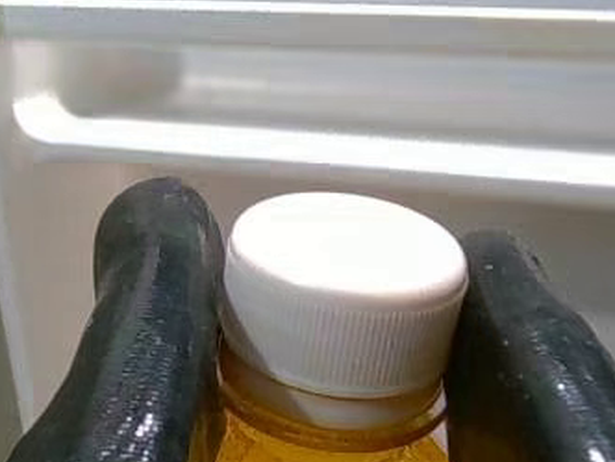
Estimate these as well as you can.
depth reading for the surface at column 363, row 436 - 82 mm
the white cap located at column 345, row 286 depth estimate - 76 mm
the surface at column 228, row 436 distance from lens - 84 mm
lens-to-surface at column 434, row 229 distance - 92 mm
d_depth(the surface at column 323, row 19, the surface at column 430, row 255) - 135 mm
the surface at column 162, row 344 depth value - 66 mm
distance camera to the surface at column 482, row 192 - 222 mm
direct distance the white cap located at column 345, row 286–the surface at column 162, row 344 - 20 mm
